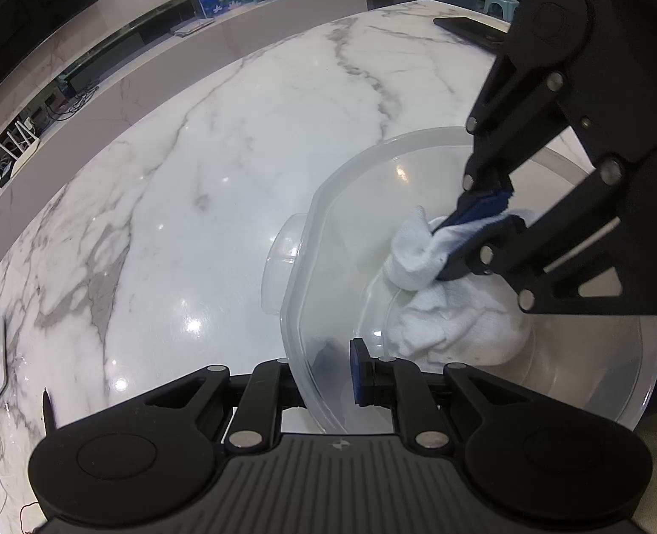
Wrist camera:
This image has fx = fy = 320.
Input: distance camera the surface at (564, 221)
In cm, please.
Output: I'd say 7.4 cm.
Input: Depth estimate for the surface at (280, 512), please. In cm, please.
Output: Depth: 4.0 cm.
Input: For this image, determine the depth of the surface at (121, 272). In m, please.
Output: Roughly 0.224 m from the viewpoint.
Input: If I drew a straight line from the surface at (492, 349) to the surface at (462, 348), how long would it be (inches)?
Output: It's about 0.6 in.
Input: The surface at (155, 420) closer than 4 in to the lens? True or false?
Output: True
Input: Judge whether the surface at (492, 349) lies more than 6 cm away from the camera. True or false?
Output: True
